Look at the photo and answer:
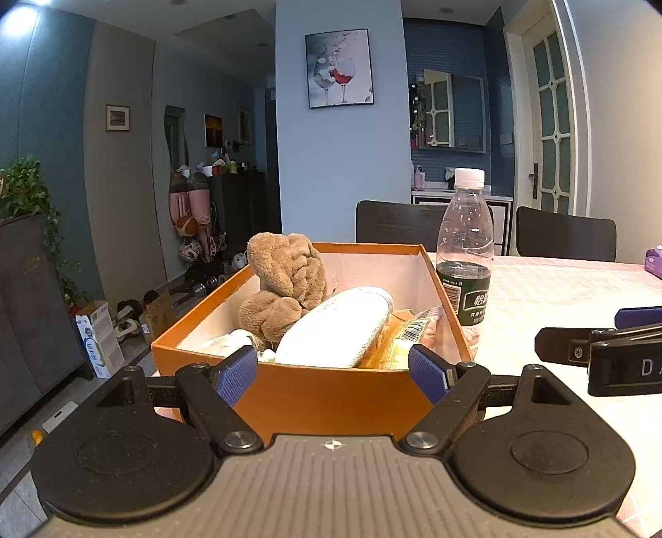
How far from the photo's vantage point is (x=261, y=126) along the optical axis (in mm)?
3794

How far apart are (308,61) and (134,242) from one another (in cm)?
183.7

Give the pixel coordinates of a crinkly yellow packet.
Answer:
(410,335)

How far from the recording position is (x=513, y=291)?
0.55 meters

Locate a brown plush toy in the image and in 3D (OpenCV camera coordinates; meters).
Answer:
(285, 286), at (-0.039, 0.007, 0.246)

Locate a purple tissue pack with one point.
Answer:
(654, 260)

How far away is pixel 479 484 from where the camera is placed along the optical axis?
0.143ft

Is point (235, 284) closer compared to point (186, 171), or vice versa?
point (235, 284)

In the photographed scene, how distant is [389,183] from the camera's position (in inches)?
77.45

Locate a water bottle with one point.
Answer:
[465, 257]

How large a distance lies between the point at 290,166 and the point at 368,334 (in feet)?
6.55

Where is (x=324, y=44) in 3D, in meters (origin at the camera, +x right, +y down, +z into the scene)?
(-0.064, -1.574, 1.653)

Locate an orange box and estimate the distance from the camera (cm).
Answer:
[314,397], 14.9 cm

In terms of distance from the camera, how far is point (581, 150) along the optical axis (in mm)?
1020

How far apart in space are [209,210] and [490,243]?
2888mm

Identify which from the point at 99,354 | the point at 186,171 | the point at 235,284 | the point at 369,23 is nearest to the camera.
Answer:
the point at 235,284

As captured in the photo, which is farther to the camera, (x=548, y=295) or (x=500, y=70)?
(x=500, y=70)

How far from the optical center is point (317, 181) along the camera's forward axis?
202.6cm

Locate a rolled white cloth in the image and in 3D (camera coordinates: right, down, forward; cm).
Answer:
[335, 326], at (0.2, 3.5, 21.9)

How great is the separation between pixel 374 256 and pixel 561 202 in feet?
5.59

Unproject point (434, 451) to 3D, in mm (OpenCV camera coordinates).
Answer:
(21, 37, 56)

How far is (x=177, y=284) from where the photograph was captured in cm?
244.3

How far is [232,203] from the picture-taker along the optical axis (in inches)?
118.00
